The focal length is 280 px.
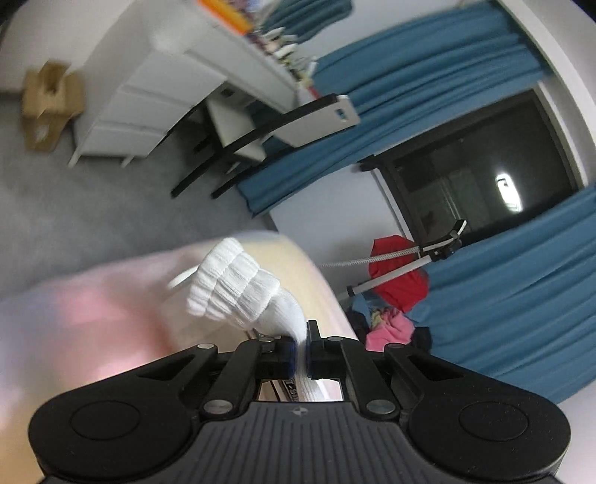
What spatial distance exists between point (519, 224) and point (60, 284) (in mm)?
2136

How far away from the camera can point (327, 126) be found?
1234 mm

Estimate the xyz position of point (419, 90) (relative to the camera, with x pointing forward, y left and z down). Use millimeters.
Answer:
(1435, -768, -1084)

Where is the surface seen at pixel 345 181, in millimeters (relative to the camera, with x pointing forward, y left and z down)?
(1814, -303, -526)

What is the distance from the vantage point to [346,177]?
180.6 cm

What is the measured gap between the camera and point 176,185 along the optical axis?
133.7 centimetres

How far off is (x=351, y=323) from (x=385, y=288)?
0.264 meters

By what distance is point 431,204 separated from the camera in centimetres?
170.3

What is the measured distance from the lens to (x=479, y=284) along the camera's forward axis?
1.482 metres

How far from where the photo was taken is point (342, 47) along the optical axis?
152.0 cm

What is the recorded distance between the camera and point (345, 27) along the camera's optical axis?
1303mm

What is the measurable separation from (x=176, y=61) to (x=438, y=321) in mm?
1938

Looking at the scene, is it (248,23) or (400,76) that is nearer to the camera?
(248,23)

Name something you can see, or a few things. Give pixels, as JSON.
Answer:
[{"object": "white shorts", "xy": [238, 287]}]

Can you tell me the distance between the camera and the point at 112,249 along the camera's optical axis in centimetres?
95.3

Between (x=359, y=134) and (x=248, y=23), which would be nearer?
(x=248, y=23)

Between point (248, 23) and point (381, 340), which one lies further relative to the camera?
point (381, 340)

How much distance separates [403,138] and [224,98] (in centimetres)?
111.8
